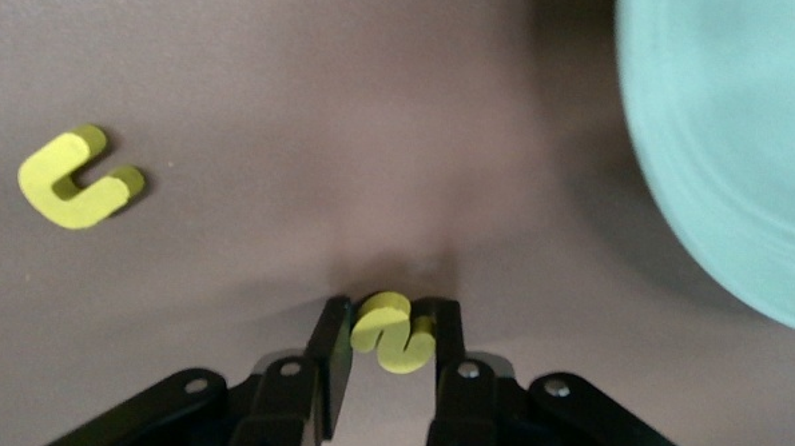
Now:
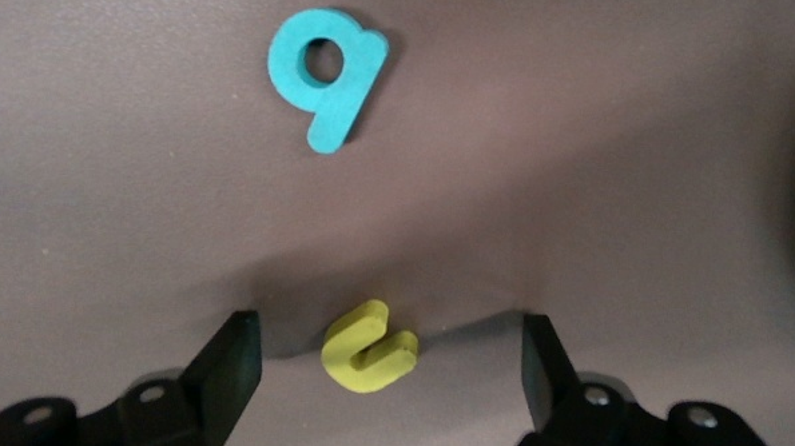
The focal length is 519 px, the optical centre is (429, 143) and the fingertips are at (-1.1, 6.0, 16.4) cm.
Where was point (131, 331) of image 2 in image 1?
out of view
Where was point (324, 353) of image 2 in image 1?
[21, 176]
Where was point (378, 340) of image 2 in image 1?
[84, 165]
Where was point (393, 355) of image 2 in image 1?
[102, 184]
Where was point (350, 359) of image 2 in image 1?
[53, 186]
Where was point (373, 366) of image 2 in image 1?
[81, 197]
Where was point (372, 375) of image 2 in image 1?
[80, 208]
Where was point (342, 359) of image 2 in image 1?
[43, 184]
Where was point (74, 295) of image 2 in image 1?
out of view
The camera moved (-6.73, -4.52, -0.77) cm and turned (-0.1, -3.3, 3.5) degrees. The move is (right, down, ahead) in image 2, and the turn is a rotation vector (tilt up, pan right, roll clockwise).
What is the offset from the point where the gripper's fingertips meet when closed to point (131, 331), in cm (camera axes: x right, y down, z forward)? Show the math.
Same point in image 1: out of view, so can't triangulate
Depth by eye ~ 15.2 cm
Right of the camera = (x - centre x) * depth / focal length = (131 - 429) * 15.2 / 519 = -8.7 cm
Down from the camera = (y - centre y) * depth / focal length = (331 - 143) * 15.2 / 519 = 5.5 cm
Offset = (right, down, depth) - fingertips = (-8.7, 5.5, 15.2) - (-1.1, 6.0, 16.4) = (-7.6, -0.5, -1.2) cm
If I closed now, would that point be between the fingertips? no
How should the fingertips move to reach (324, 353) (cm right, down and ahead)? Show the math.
Same point in image 1: (21, 176)
Lens distortion: small
With the camera's turn undone = (21, 176) rotated by (0.1, 3.3, -3.5) degrees = (70, 197)
Disparity in x = 70 - 324 = -254 px
Pixels from centre = 70 - 429 = -359 px
Depth = (focal length * move right - pixels from centre * move ahead) / disparity = (519 * (-6.73) - (-359) * (-0.77)) / (-254) = (-3492.87 - 276.43) / (-254) = -3769.3 / (-254) = 14.8 cm
Right of the camera = (x - centre x) * depth / focal length = (324 - 429) * 14.8 / 519 = -3.0 cm
Down from the camera = (y - centre y) * depth / focal length = (353 - 143) * 14.8 / 519 = 6.0 cm
Offset = (right, down, depth) - fingertips = (-3.0, 6.0, 14.8) - (-1.1, 6.0, 16.4) = (-1.9, 0.0, -1.6) cm
If I closed now, would that point be between the fingertips? yes
